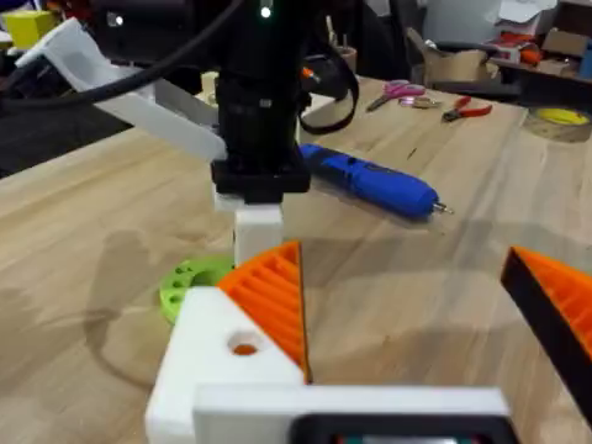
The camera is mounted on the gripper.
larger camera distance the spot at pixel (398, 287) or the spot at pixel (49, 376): spot at pixel (398, 287)
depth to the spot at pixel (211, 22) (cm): 26
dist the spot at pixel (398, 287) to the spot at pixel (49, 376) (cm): 30
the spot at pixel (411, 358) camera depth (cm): 36
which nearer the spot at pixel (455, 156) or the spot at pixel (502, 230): spot at pixel (502, 230)
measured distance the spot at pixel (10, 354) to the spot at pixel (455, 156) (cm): 61
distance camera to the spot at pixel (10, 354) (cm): 35
